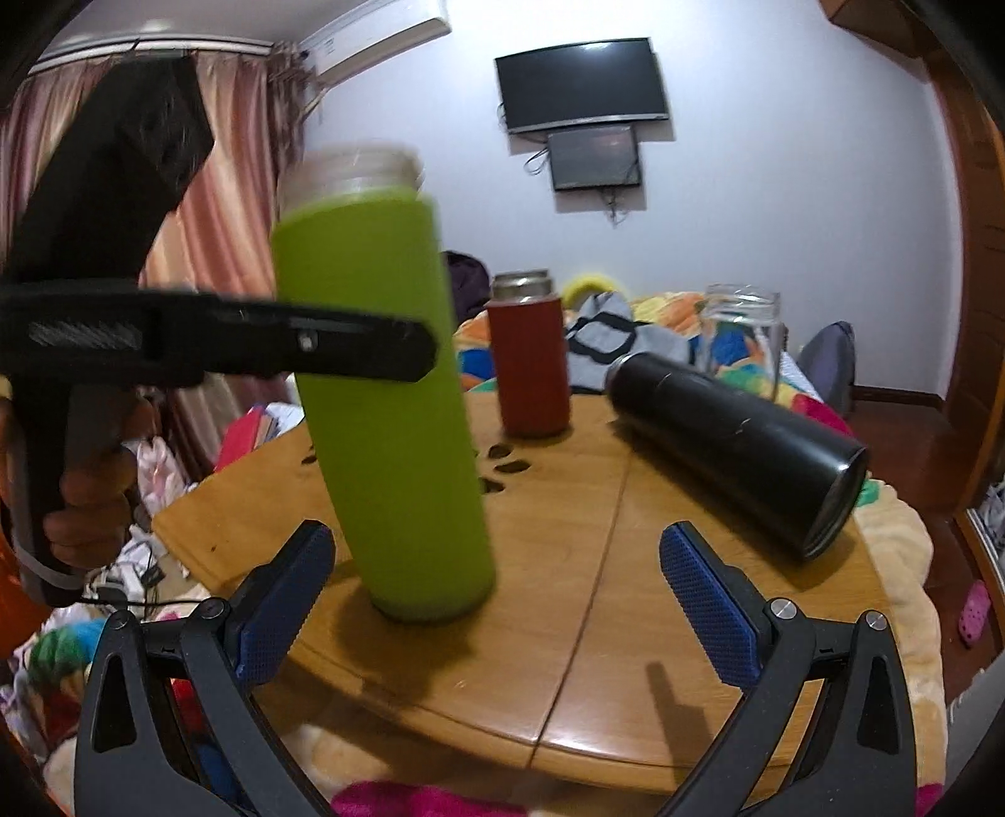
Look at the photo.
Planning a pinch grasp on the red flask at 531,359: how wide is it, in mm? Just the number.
55
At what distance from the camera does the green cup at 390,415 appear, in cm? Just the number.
11.3
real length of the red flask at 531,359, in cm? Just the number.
13.0
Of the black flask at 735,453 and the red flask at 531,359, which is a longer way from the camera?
red flask
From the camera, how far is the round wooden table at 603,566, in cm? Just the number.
17.4
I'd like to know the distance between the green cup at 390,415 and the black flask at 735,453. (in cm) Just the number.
16.8
